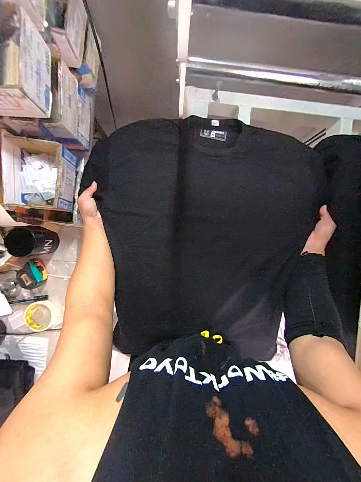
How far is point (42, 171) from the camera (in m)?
0.408
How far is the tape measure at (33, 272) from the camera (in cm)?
54.7
